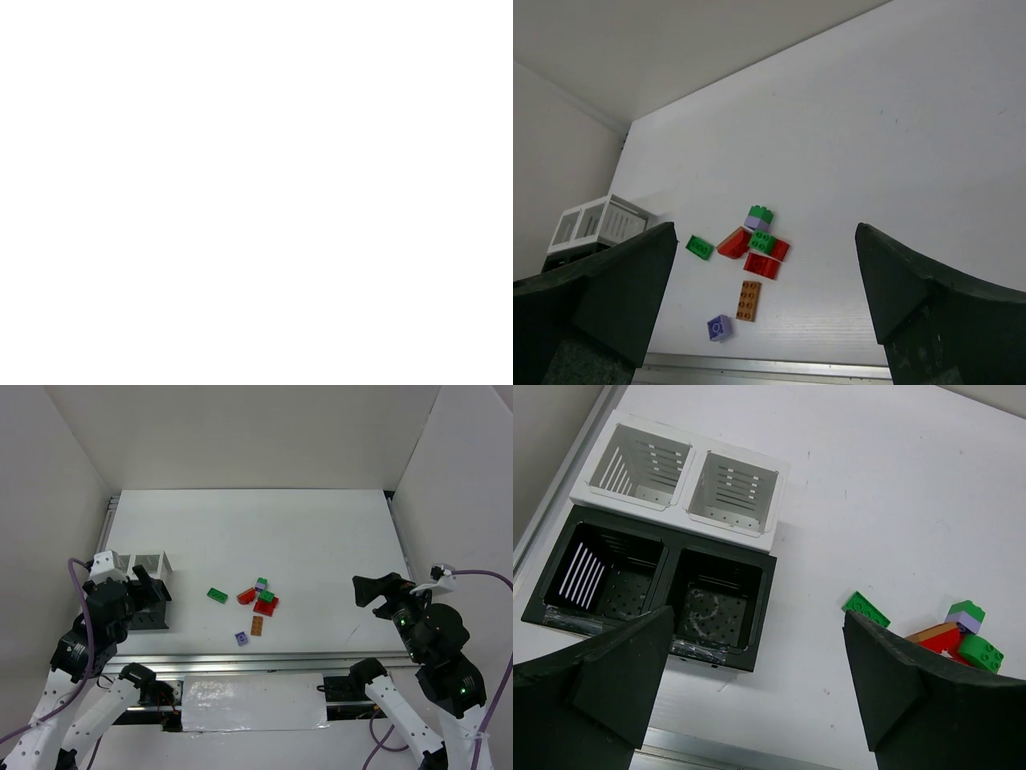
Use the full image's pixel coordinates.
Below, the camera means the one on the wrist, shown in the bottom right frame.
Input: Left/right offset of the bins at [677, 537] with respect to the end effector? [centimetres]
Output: 7.8 cm left.
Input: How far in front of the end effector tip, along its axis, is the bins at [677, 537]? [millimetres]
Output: 126 mm.
